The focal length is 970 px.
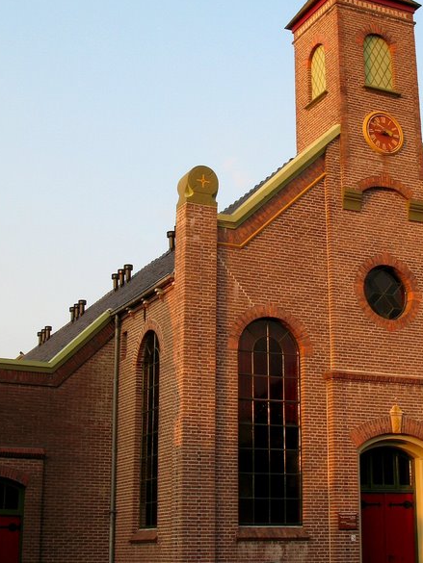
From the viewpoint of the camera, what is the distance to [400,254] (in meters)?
22.1

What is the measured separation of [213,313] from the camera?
19.7 m

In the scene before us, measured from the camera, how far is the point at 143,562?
21025mm

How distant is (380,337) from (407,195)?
140 inches

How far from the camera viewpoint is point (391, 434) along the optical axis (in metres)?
20.9

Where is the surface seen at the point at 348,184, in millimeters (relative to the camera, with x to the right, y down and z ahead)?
(3096, -2200, 21840)

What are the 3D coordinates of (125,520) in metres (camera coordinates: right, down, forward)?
(-1.93, 5.41, 22.52)

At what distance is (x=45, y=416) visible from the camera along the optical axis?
2321 cm

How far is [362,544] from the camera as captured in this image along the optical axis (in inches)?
813

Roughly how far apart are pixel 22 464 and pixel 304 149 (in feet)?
32.3

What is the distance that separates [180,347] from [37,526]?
6126 mm

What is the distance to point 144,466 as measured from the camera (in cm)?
2216

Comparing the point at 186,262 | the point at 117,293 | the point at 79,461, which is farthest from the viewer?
the point at 117,293

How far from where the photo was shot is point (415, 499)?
70.3ft

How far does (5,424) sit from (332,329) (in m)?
7.91

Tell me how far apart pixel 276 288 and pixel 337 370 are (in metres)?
2.15

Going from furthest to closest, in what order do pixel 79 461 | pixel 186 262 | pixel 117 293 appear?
pixel 117 293 > pixel 79 461 > pixel 186 262

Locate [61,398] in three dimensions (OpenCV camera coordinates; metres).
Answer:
(-3.56, 2.78, 23.47)

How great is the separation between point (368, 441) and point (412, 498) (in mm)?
1890

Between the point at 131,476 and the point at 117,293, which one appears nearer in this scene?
the point at 131,476

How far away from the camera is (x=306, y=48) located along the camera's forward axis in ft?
78.7

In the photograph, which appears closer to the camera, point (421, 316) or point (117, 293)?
point (421, 316)
